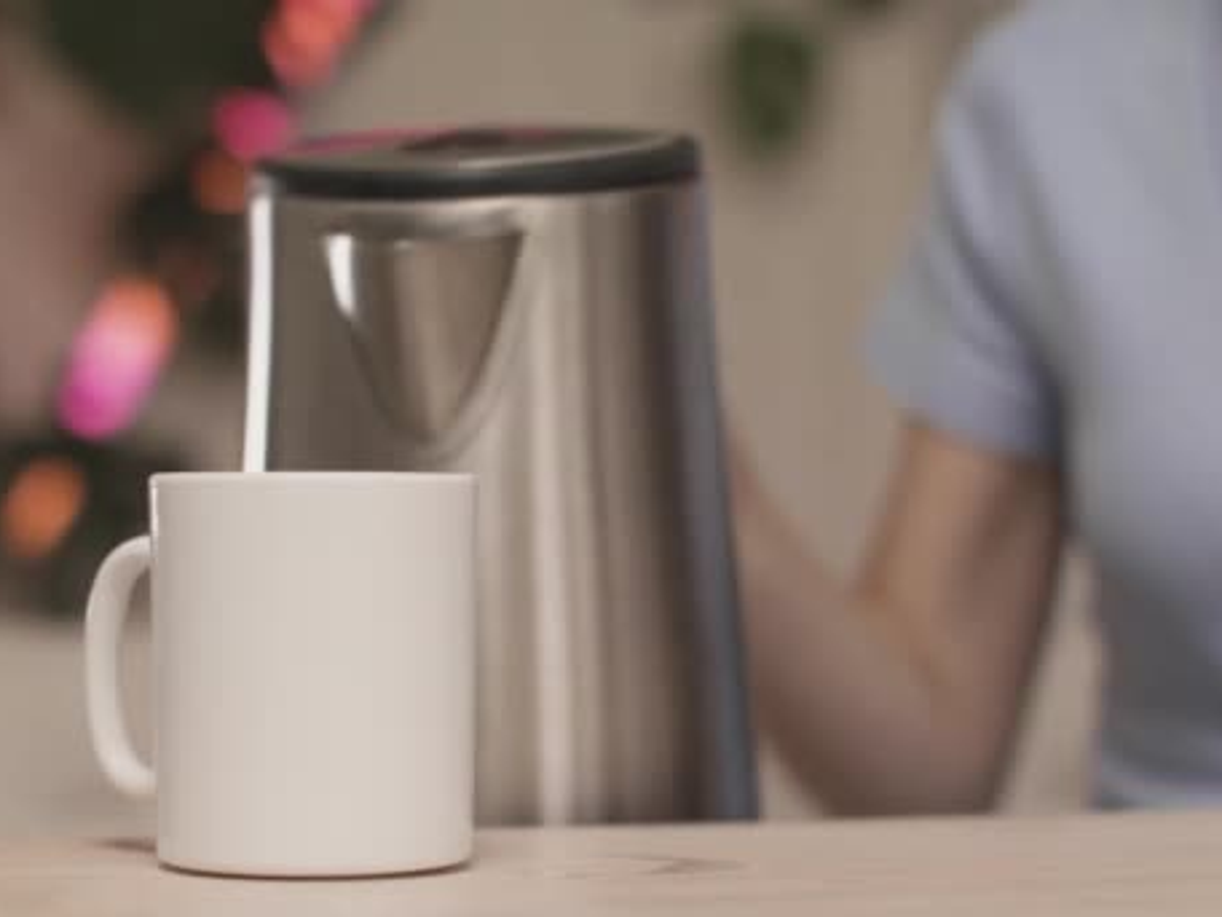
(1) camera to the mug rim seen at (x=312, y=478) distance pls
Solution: 36.7 in
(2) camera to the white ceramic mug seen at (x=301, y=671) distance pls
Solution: 36.9 in
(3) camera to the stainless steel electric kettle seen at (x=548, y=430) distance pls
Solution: 44.1 in
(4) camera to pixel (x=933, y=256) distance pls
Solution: 62.7 in
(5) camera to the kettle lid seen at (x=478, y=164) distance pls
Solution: 43.7 in
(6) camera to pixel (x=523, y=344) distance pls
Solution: 44.2 in
